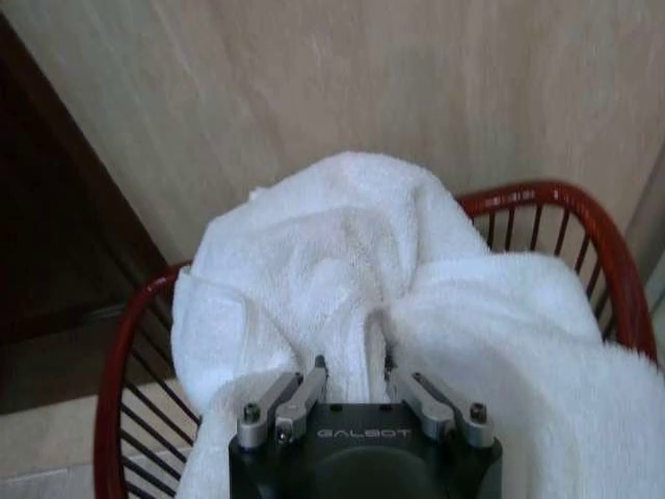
Prompt: How far is point (232, 148) from where the picture was taken, in meters?
Response: About 0.293 meters

Prompt: Tell me how far into the scene point (81, 178) sits, measured from the camera. [meters]
Response: About 0.282 meters

Prompt: Point (214, 107) — depth, in meters?
Response: About 0.272 meters

Prompt: please estimate depth for point (164, 288)
[meters]
Response: About 0.315 meters

Prompt: depth from camera for point (572, 63)
[meters]
Response: About 0.261 meters

